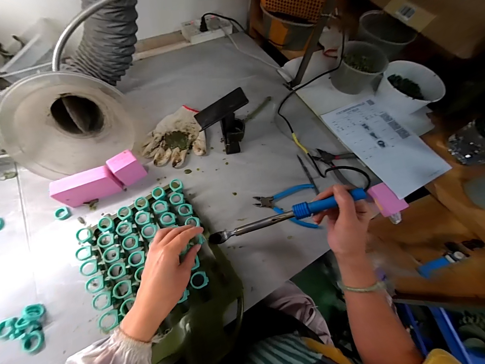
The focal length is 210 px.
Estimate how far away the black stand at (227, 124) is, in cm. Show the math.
Edge pixels: (200, 130), (248, 99)
Physical span across the view ≈ 14.1 cm
Span in the image = √((248 − 200)² + (130 − 99)²) = 57 px
Depth = focal length × physical span / span in the image = 210 × 14.1 / 57 = 51.9 cm
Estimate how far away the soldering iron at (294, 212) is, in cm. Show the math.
Edge pixels: (208, 241), (364, 190)
Physical span across the view ≈ 28.7 cm
Span in the image = √((364 − 208)² + (241 − 190)²) = 164 px
Depth = focal length × physical span / span in the image = 210 × 28.7 / 164 = 36.8 cm
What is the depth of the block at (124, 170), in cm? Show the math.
Edge pixels: (116, 154), (136, 181)
Physical span across the view ≈ 7.6 cm
Span in the image = √((136 − 116)² + (181 − 154)²) = 34 px
Depth = focal length × physical span / span in the image = 210 × 7.6 / 34 = 46.9 cm
